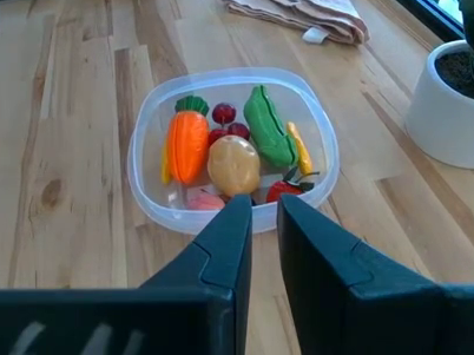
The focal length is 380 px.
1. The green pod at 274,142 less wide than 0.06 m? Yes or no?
yes
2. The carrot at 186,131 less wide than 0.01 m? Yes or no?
no
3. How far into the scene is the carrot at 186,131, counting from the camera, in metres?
0.355 m
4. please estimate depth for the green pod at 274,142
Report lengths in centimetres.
34.1 cm
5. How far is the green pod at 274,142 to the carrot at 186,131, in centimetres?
8.1 cm
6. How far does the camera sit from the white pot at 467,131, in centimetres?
33.1 cm
